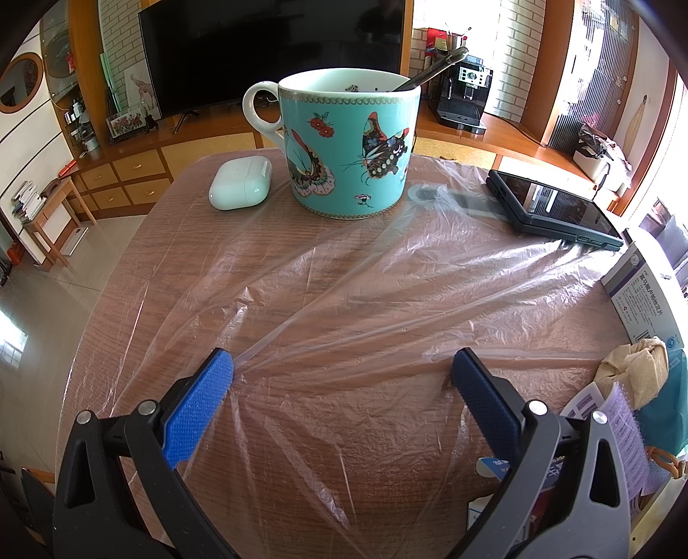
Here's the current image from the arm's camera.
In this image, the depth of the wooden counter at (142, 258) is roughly 15 cm.
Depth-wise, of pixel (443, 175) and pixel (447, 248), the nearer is pixel (447, 248).
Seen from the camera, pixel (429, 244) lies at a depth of 15 cm.
